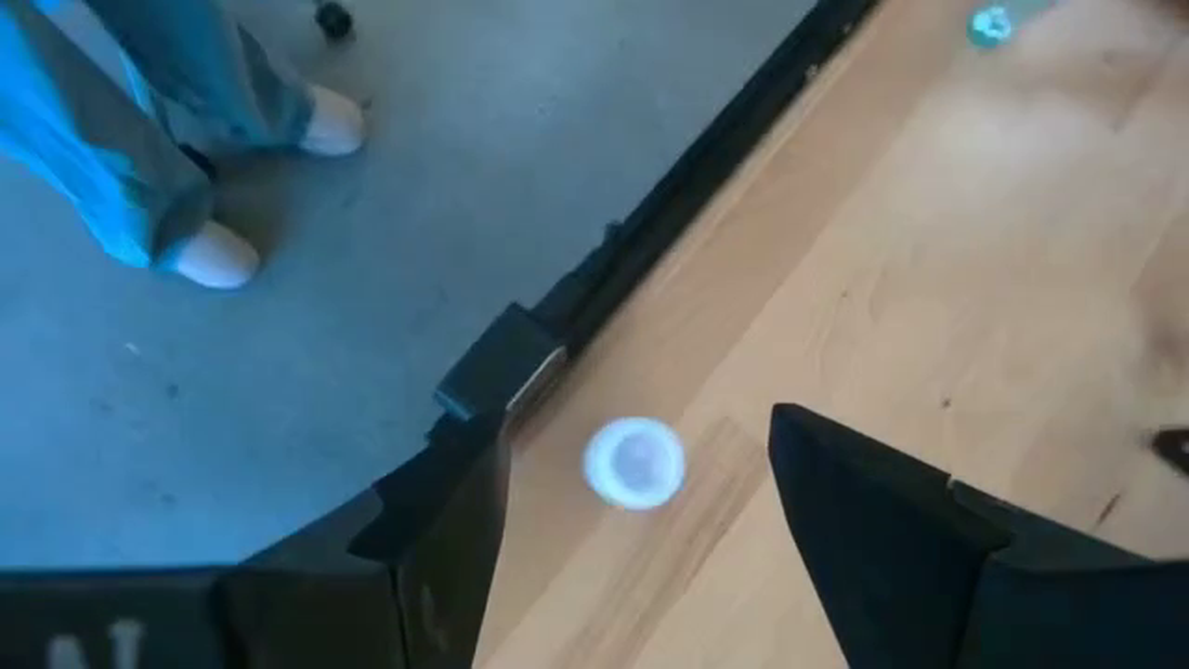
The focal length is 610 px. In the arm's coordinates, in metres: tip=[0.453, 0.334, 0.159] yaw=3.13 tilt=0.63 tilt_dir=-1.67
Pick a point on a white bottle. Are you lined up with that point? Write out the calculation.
White bottle: pixel (634, 461)
Where the gripper would land if it went straight down: (607, 466)
Error right in the picture ~ 0.009 m
Error up in the picture ~ 0.001 m
Picture right, in the arm's axes = (cos(yaw), sin(yaw)) = (cos(3.13), sin(3.13)) = (-1.000, 0.012)
Picture up, in the arm's axes = (-sin(yaw), cos(yaw)) = (-0.012, -1.000)
Move = error right * picture right + error up * picture up = 0.009 * (-1.000, 0.012) + 0.001 * (-0.012, -1.000) = (-0.009, -0.001) m
New position = tip + move = (0.453, 0.334) + (-0.009, -0.001) = (0.444, 0.333) m
Distance to move = sqrt((-0.009)**2 + (-0.001)**2) = 0.009 m
Lined up (within 0.02 m)? 0.009 < 0.02, so yes
